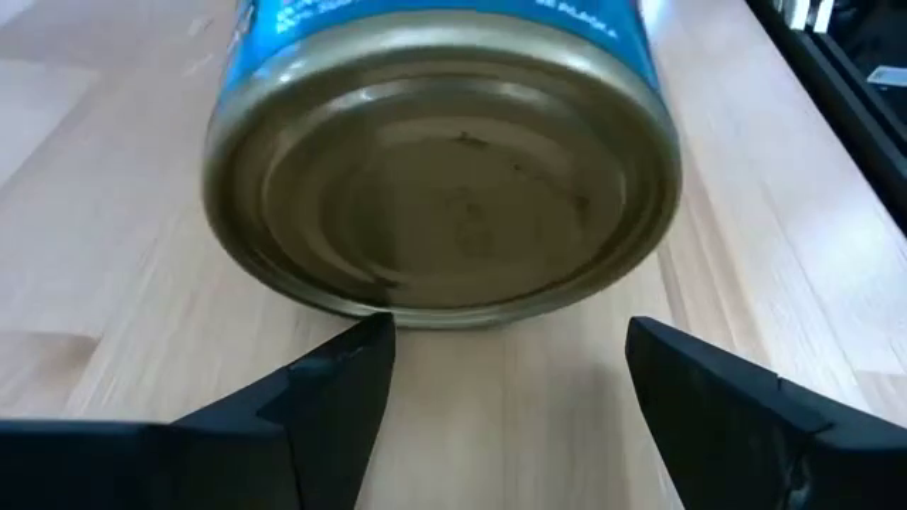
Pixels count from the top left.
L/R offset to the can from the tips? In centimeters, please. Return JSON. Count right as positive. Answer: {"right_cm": -0.7}
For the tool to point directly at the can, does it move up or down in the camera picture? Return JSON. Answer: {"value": "up"}
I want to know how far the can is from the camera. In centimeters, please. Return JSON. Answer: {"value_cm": 7.0}
